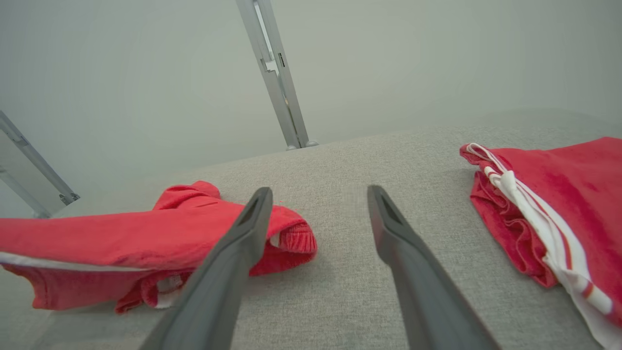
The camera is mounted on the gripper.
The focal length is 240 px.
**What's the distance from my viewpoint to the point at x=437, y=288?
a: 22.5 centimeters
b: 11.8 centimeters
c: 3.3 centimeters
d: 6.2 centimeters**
d

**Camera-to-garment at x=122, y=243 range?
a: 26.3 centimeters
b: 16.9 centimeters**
b

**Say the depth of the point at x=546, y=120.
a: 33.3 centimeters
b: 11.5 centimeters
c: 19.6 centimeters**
a

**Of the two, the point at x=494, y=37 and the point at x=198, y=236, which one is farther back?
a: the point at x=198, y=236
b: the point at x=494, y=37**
b

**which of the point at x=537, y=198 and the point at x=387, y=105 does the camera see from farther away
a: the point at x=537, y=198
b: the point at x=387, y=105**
b

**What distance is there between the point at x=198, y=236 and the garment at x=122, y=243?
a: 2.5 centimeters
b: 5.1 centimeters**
b

